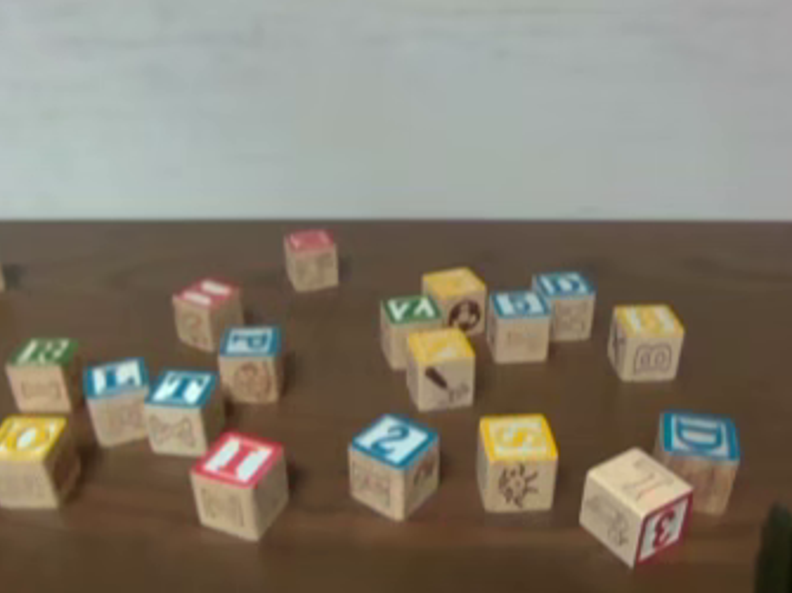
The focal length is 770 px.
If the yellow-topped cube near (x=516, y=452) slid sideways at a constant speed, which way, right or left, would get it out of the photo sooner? Right
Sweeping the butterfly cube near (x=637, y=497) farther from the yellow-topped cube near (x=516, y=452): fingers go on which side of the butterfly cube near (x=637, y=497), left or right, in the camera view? Left
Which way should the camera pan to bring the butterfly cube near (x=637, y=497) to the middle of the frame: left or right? Right
